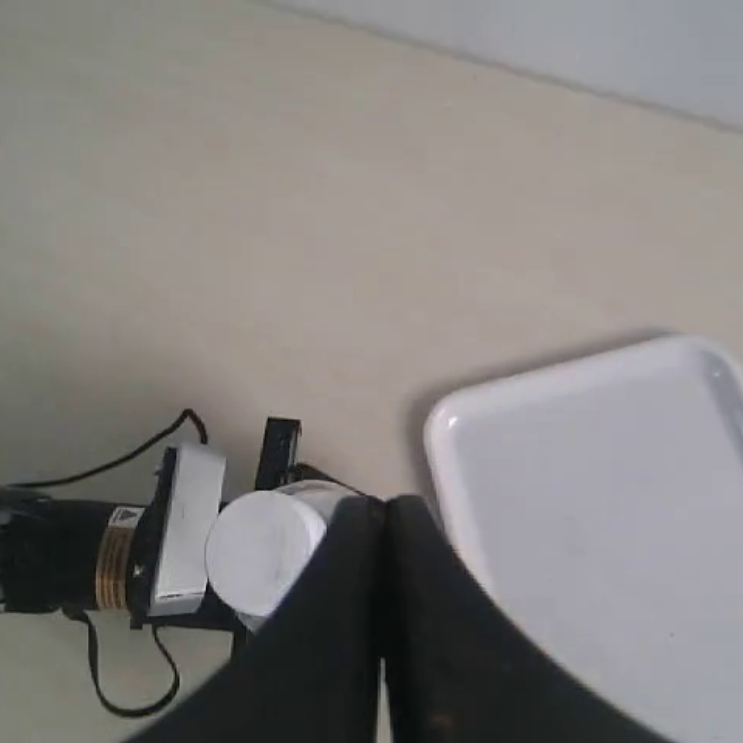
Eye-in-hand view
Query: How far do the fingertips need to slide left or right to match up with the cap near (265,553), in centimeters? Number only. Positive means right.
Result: -3.9
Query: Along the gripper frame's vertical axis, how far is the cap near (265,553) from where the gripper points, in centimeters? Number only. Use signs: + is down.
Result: 9.3
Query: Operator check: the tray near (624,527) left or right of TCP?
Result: right
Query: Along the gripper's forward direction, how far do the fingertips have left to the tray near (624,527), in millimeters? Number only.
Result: 284
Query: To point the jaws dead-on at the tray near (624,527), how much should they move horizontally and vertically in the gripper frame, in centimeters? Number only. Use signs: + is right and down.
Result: 14.9, 18.7
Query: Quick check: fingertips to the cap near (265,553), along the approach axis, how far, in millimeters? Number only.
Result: 130
